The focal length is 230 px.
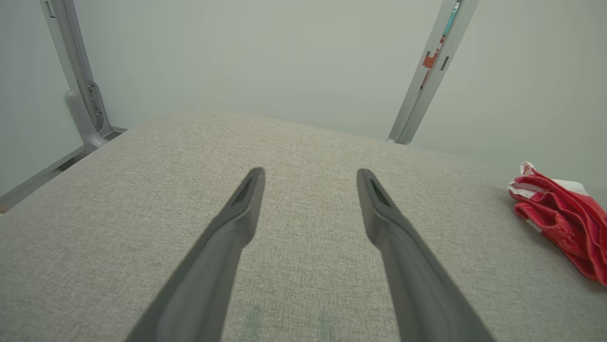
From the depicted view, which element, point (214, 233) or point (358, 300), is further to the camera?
point (358, 300)

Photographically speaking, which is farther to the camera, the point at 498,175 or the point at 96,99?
the point at 96,99

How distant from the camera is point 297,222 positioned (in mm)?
222

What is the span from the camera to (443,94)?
64.1cm

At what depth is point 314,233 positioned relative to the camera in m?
0.215

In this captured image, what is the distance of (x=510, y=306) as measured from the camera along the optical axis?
0.183m

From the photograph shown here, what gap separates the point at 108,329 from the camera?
0.136 meters

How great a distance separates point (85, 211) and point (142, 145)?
0.118 m

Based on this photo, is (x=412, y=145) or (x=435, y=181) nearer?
(x=435, y=181)

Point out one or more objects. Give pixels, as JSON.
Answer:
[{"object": "garment", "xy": [564, 214]}]

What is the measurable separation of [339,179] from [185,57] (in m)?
0.636

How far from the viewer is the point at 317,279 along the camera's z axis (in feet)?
0.593

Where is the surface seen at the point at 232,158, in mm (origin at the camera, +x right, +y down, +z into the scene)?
(-90, -6, 294)

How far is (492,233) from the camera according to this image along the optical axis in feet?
0.813

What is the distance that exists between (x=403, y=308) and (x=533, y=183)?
1.076ft

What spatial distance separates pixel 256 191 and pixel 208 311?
0.043 meters

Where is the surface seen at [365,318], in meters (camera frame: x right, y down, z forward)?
(0.045, 0.112, 0.163)

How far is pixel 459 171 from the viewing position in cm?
36.2
